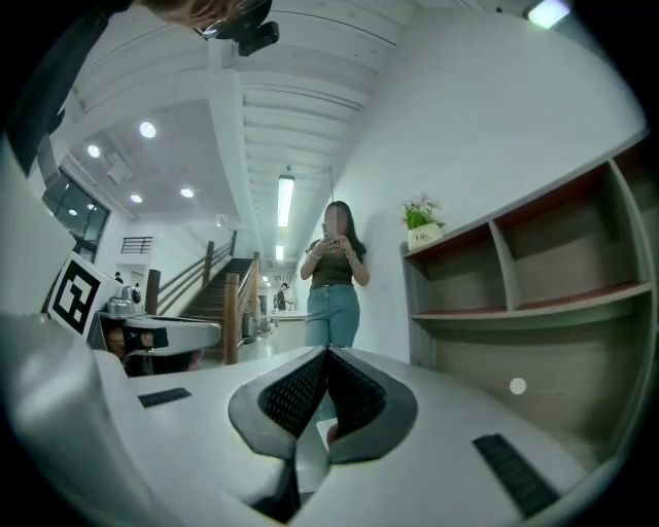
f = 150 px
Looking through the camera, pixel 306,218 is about 3.314 m away.
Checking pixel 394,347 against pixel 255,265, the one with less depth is pixel 394,347.
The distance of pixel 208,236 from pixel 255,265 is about 1.732 m.
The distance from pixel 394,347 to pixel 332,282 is 0.488 m.
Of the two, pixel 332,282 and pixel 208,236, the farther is pixel 208,236.
